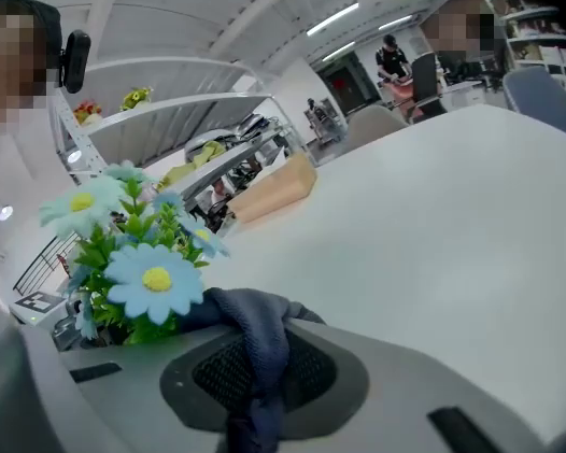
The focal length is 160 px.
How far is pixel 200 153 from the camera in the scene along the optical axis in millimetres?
919

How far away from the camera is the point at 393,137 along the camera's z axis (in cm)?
33.3

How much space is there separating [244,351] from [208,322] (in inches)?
1.18

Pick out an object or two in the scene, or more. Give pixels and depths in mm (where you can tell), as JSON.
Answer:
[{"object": "flowers", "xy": [139, 275]}, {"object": "cloth", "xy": [254, 329], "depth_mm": 78}]

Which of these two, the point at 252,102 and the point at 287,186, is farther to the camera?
the point at 252,102

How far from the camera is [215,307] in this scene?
0.09m

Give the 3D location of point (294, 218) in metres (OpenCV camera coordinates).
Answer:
(0.021, -0.014, 0.305)

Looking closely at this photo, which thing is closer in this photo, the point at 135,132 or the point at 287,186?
the point at 287,186

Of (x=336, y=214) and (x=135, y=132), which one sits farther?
(x=135, y=132)

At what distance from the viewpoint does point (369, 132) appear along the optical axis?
2.812 feet

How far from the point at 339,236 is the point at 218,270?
10.64 inches

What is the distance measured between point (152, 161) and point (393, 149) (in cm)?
147.6

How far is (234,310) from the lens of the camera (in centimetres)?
8.3

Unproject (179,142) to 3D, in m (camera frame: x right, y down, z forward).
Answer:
(-0.894, -0.758, 1.193)

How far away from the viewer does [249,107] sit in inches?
62.53

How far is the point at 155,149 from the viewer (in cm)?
95.1

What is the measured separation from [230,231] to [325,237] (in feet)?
1.26

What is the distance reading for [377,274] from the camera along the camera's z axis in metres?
0.12
